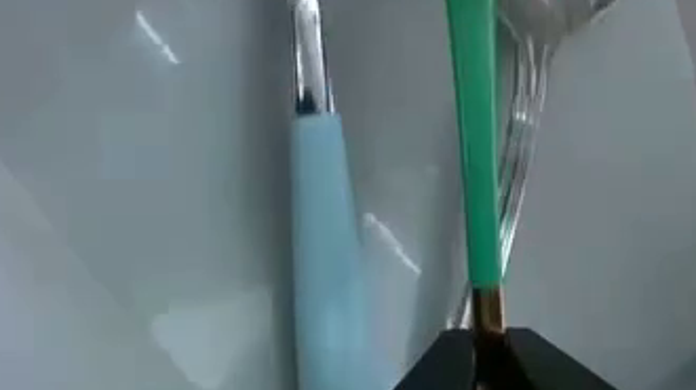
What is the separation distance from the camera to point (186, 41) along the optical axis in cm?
10.8

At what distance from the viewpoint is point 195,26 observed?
0.107 m

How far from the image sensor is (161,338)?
0.125 metres

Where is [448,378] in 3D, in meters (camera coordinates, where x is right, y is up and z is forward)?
(0.013, -0.023, 0.083)

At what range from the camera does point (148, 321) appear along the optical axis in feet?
0.404

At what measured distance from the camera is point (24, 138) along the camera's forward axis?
111 mm

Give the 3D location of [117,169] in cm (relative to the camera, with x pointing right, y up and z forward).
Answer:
(-3.6, 0.4, 11.4)

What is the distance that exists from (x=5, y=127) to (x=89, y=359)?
0.040 m

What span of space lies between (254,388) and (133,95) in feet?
0.190

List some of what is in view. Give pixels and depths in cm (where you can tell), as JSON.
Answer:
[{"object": "green-handled spoon", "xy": [481, 66]}, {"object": "light-blue-handled spoon", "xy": [308, 192], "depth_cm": 10.5}]

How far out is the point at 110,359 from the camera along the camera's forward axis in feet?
0.404

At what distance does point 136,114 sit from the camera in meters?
0.111

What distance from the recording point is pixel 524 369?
3.35 inches

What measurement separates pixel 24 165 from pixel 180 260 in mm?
27
